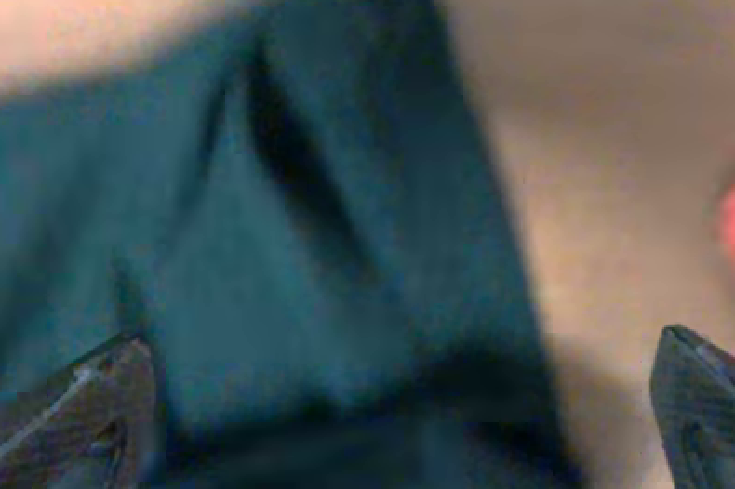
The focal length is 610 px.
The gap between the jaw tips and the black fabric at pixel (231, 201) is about 0.100 m.
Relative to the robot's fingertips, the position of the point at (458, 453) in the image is lower.
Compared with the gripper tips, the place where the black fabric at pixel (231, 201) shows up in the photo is higher.
